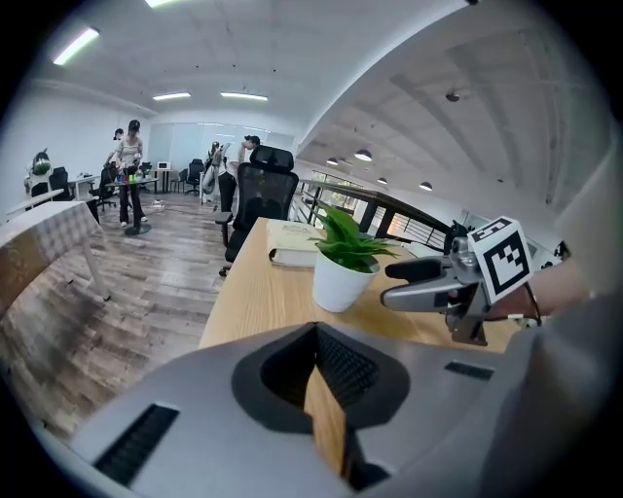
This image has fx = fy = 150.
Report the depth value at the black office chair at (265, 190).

1.124 meters.

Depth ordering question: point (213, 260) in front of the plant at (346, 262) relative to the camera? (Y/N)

N.

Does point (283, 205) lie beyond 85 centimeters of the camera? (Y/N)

Y.

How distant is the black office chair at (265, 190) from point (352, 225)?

1.124 meters.

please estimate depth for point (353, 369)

0.061 meters.

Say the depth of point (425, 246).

0.759 meters.

